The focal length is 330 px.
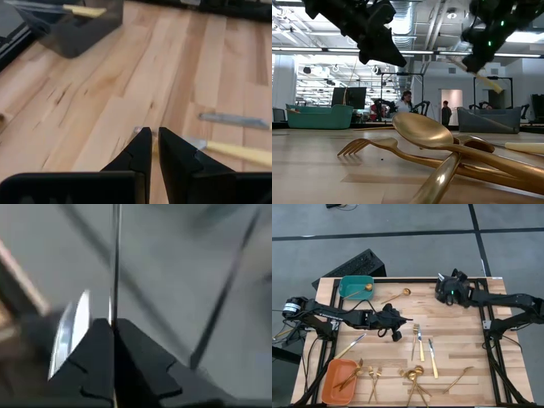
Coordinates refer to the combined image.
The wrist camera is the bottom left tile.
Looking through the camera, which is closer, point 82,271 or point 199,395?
point 199,395

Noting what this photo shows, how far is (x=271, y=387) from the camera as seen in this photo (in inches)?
100.19

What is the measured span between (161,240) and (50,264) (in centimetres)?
109.1

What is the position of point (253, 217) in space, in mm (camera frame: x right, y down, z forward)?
(1341, -1033, 4025)

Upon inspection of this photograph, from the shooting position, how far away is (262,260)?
3.733 metres

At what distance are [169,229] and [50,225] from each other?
1.185 metres

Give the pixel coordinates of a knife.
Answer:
[116,204]

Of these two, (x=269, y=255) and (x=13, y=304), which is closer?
(x=13, y=304)

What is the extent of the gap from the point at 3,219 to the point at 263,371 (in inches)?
81.08

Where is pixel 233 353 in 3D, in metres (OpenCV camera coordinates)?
(0.642, 0.312, 2.395)

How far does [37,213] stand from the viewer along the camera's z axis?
1634mm

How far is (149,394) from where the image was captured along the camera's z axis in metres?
0.066

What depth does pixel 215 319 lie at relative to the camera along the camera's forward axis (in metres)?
2.425

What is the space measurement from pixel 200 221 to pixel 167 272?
3.512 ft

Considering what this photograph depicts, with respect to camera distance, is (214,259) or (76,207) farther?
(214,259)

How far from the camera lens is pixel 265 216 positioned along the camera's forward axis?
12.503ft

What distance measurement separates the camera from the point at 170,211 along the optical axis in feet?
9.085

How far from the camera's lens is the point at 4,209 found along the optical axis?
1499 millimetres
